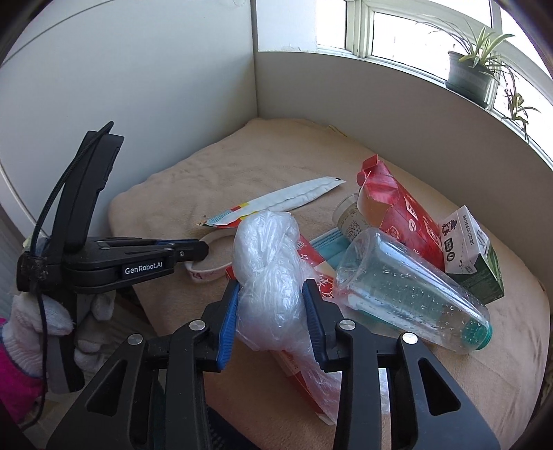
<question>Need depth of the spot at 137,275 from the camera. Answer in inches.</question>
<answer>That's 4.2 in.</answer>
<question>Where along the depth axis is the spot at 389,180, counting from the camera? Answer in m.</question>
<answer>The spot at 389,180 sits about 0.157 m away.</answer>
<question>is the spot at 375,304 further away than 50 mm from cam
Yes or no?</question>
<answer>Yes.</answer>
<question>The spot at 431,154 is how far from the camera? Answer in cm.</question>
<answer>Somewhere near 29.9 cm.</answer>
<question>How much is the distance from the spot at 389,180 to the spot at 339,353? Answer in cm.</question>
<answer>Around 14.7 cm, point to point.</answer>
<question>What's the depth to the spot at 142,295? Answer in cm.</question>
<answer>It's roughly 20.0 cm from the lens.</answer>
